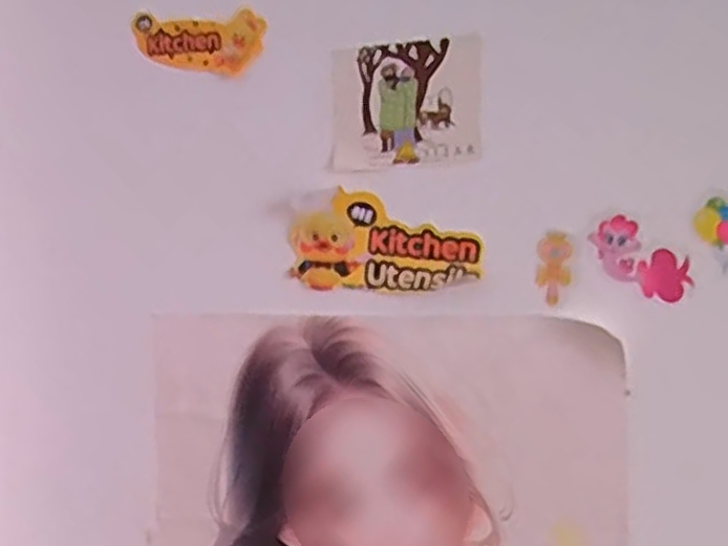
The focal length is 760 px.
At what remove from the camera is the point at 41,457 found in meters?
0.28

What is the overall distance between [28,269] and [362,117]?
0.15 meters

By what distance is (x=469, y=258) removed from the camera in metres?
0.22

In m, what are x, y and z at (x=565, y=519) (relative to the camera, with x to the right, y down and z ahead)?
(0.056, 0.068, 0.210)

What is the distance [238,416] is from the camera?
240 mm

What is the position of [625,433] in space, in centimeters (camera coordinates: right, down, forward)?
(7.1, 4.3, 20.4)

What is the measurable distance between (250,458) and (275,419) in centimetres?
1.6

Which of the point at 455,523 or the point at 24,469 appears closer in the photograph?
the point at 455,523

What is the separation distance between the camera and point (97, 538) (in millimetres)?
294

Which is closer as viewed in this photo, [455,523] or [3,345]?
[455,523]

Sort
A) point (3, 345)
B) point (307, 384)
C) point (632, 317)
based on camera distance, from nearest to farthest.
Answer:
1. point (632, 317)
2. point (307, 384)
3. point (3, 345)

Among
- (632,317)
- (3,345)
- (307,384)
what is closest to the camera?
(632,317)

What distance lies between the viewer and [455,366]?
0.22 meters

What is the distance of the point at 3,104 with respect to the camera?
0.27 meters

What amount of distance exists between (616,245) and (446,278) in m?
0.05

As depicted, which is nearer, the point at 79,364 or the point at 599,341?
the point at 599,341

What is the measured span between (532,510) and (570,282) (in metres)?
0.07

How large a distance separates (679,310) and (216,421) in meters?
0.14

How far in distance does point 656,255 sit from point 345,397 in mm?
98

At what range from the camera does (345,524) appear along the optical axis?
23.1 cm

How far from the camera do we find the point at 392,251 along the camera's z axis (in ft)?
0.74

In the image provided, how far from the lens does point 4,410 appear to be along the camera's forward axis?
0.27m

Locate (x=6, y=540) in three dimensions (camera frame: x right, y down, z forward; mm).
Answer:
(-128, 96, 271)
